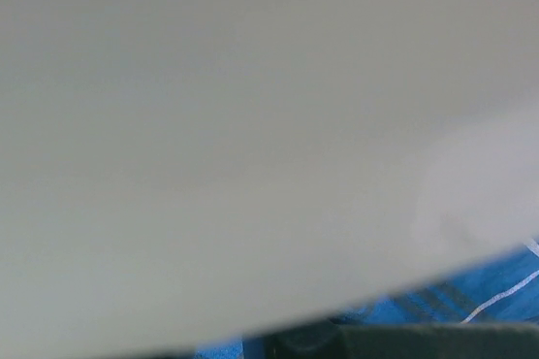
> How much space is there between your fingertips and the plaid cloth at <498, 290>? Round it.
The fingertips are 0.14 m from the plaid cloth at <498, 290>.
